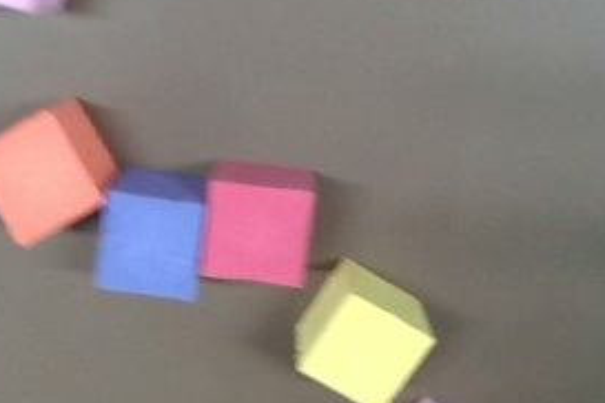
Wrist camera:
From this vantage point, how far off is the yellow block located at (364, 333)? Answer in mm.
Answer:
about 511 mm
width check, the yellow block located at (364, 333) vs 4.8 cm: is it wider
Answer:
yes
